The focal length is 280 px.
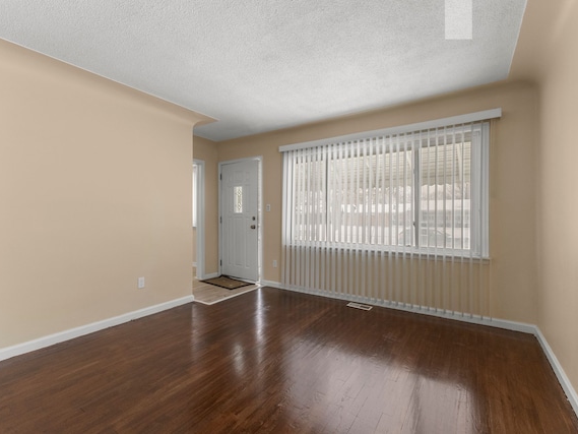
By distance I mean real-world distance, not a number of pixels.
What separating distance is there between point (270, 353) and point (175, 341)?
3.11ft

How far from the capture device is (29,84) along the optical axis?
2381mm

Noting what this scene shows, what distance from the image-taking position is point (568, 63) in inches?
77.2

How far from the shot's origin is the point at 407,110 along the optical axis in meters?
3.53

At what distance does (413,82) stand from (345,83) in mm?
682

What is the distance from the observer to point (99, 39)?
2.11 m

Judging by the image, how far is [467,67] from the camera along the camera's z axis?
104 inches

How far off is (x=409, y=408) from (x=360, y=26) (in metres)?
2.54

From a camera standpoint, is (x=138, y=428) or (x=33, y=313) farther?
(x=33, y=313)

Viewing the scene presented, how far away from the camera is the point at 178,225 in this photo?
372 cm

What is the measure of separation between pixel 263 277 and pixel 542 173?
373cm

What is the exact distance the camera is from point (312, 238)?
425 centimetres

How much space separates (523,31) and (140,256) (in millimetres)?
4005

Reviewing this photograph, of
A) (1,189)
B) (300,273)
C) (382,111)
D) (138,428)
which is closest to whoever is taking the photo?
(138,428)

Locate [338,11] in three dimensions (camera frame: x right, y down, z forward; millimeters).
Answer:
(321, -1334, 1865)

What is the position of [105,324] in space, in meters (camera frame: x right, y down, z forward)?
(-1.92, 1.12, 2.90)

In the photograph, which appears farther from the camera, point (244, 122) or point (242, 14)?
point (244, 122)

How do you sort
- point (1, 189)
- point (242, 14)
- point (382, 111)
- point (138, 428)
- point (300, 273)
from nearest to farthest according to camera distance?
point (138, 428), point (242, 14), point (1, 189), point (382, 111), point (300, 273)

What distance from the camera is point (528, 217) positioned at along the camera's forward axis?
292 centimetres

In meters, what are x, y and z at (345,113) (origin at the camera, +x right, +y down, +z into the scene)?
(0.74, -1.36, 3.76)

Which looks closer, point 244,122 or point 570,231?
point 570,231

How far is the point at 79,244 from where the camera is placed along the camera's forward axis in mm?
2725

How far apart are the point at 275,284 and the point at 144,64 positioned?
343cm
